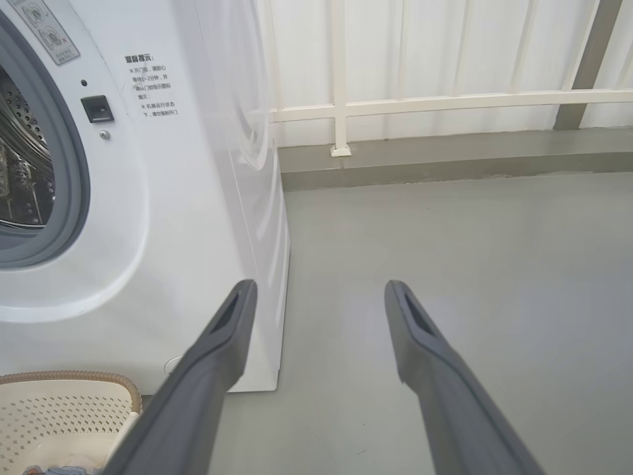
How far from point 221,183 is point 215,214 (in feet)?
0.102

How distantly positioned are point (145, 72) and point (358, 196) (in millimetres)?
813

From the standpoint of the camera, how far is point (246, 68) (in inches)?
16.26

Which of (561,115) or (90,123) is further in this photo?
(561,115)

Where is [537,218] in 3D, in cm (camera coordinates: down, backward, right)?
(-5.0, -84.7, 57.3)

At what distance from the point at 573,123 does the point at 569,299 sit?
2.751 ft

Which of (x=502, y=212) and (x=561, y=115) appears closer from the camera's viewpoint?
(x=502, y=212)

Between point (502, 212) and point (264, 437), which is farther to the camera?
point (502, 212)

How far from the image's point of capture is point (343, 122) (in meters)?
1.000

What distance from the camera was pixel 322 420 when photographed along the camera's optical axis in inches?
18.66

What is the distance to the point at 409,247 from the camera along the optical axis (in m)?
0.787

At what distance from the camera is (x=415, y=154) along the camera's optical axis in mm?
1069

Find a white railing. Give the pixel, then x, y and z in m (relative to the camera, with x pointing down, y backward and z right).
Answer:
(481, 99), at (-0.416, -0.978, 0.496)

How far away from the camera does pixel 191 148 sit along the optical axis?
26.6 cm

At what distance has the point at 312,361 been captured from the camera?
1.822ft

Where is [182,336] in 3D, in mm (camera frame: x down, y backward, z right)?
(127, -410, -171)

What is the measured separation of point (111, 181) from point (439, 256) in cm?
66.1

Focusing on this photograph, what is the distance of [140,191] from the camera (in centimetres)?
30.2
